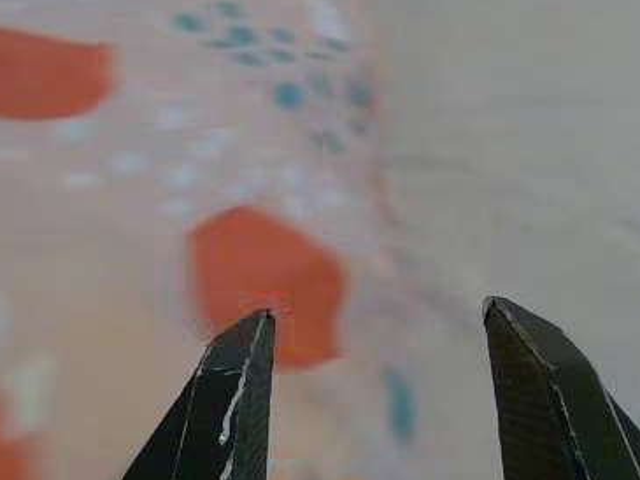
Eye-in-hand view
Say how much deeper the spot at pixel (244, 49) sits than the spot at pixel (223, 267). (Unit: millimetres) 101 millimeters
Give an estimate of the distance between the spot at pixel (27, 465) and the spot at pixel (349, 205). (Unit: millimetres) 142 millimeters
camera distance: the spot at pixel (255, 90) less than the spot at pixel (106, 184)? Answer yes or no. No
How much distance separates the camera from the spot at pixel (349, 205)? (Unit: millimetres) 249 millimeters
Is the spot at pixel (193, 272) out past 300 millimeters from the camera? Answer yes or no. No
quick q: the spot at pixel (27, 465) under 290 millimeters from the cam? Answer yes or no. Yes
